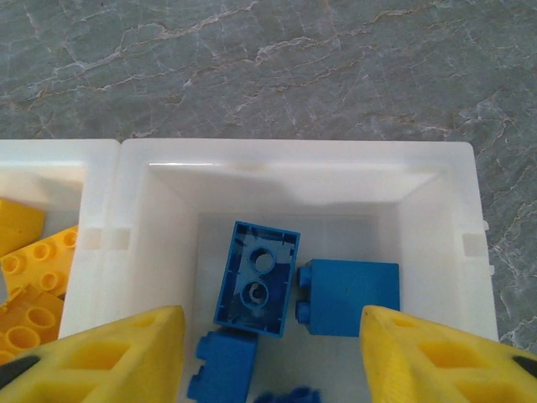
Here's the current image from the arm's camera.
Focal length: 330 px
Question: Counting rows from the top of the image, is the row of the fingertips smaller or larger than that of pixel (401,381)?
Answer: smaller

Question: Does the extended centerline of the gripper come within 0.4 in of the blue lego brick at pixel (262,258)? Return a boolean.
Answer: false

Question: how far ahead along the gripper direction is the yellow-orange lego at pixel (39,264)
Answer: 6.7 cm

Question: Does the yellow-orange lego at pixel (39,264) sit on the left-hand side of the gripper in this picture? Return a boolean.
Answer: true

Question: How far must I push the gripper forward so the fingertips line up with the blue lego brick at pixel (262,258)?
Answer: 6.2 cm

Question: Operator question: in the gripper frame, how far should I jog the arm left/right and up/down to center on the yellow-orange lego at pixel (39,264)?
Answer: left by 12.0 cm, then down by 3.1 cm

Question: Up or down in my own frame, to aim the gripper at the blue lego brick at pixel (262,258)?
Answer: down

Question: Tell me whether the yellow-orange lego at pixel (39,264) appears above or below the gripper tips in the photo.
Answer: above

